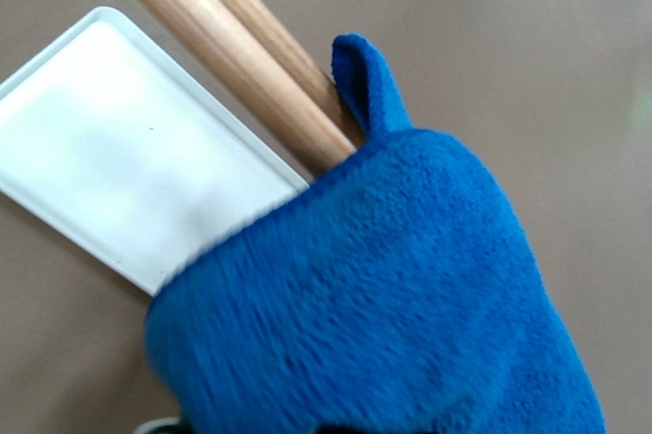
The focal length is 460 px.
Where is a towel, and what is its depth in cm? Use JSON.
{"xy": [388, 314], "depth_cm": 10.1}
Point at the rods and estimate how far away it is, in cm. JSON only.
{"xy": [235, 48], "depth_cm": 11.2}
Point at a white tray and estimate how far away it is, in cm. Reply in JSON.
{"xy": [105, 160], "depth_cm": 21.7}
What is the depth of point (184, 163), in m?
0.238
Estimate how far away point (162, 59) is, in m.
0.241
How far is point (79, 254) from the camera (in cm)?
20.7
